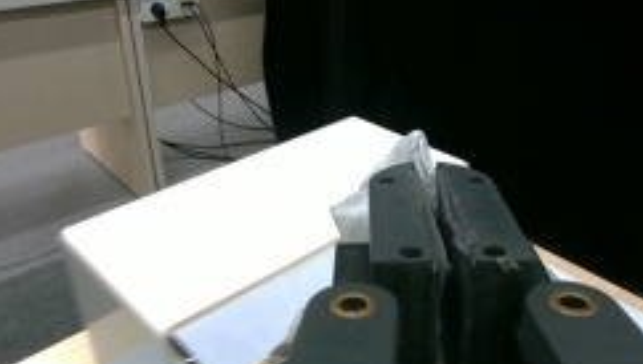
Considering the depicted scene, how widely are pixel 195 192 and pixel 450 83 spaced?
1.220 m

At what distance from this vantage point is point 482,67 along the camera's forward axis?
1.269 metres

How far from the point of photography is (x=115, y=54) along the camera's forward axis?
1.606m

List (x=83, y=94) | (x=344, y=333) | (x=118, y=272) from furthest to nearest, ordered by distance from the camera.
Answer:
(x=83, y=94) > (x=118, y=272) > (x=344, y=333)

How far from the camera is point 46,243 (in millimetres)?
1744

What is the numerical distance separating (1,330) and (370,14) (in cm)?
118.4

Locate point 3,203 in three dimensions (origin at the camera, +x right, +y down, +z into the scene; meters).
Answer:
(-1.001, 0.067, 1.934)

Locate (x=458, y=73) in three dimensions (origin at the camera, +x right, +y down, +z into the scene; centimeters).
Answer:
(32.2, -25.6, 132.7)

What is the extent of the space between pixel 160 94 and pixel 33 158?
0.756 m

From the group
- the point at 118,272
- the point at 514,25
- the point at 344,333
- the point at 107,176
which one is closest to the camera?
the point at 344,333

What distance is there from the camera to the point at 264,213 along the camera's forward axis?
20.2 cm

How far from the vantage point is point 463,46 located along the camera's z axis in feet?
4.234

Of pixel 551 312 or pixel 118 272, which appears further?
pixel 118 272

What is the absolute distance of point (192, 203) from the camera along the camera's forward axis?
0.684 ft

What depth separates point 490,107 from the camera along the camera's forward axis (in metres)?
1.283

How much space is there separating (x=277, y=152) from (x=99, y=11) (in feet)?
4.807

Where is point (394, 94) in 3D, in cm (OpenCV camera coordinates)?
(19.5, -23.2, 151.2)

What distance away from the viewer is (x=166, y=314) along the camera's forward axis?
0.535ft

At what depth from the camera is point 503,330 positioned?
0.078 m

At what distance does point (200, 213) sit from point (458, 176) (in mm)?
116

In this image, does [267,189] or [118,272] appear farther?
[267,189]

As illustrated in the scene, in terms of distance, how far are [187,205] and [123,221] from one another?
0.83 inches
